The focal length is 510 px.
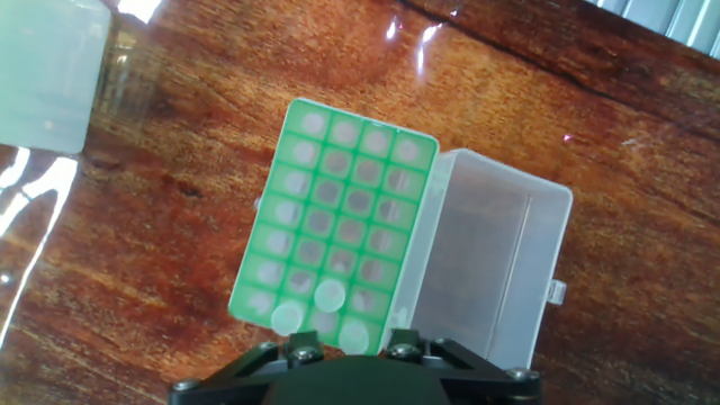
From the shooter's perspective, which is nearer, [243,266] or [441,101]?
[243,266]

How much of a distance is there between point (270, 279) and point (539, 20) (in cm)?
30.4

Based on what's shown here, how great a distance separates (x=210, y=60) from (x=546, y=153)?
0.281 m

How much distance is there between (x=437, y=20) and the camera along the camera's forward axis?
1.356 feet

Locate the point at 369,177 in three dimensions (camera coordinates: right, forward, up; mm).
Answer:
(3, 275, 11)

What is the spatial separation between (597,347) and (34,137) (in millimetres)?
454

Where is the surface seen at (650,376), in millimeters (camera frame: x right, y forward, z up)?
(230, 408, -143)

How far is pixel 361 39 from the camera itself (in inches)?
16.24

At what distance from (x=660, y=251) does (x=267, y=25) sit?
36.6 centimetres

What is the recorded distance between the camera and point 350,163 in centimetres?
27.5

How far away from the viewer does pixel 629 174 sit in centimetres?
41.2

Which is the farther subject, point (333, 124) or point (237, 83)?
point (237, 83)

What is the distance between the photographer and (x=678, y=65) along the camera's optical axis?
41.4cm

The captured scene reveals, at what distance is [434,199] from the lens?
283 millimetres

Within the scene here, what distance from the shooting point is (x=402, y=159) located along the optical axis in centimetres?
27.5

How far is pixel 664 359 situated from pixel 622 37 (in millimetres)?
261

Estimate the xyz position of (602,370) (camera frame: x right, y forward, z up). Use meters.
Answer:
(0.191, 0.408, -0.138)

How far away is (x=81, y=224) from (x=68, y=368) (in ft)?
0.376

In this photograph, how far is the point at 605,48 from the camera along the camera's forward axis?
415 mm

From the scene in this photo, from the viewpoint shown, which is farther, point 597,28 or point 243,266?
point 597,28

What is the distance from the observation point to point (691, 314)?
410 millimetres
